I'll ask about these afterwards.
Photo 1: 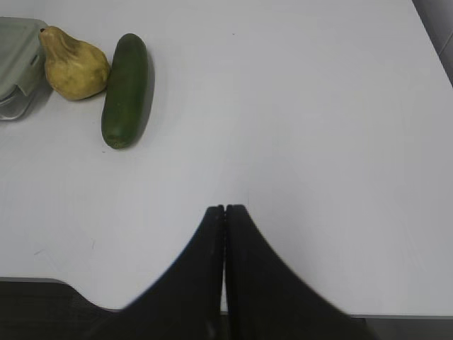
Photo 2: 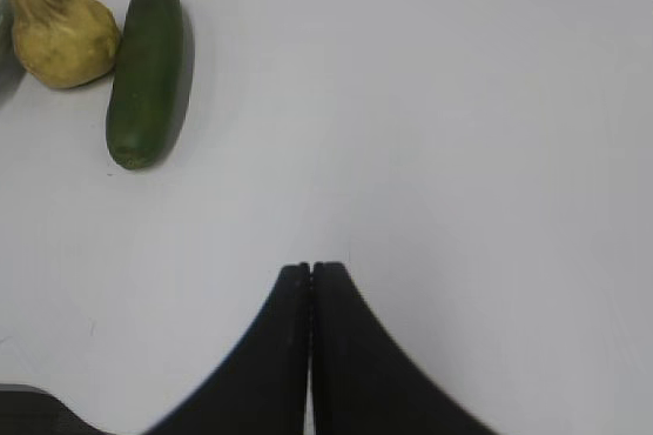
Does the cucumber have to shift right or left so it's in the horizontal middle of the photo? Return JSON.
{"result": "right"}
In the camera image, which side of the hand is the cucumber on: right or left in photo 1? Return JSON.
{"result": "left"}
